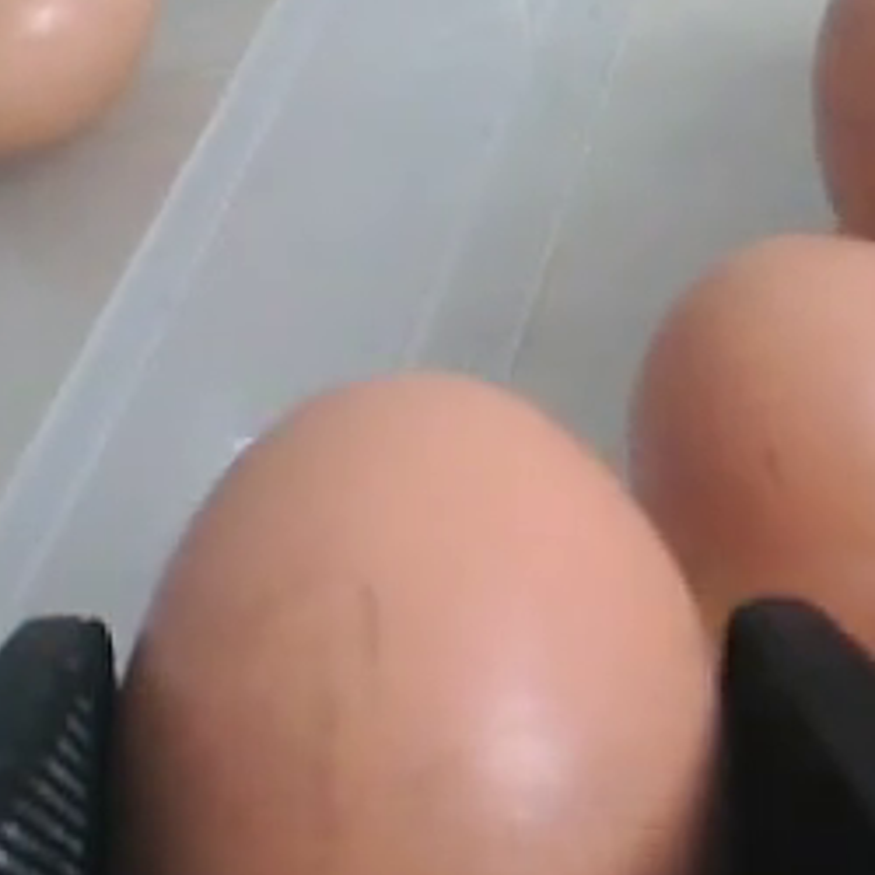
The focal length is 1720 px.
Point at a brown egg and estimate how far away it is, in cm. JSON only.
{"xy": [418, 708], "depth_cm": 9.2}
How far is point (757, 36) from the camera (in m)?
0.299
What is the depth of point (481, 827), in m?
0.089
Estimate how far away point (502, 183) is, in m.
0.290
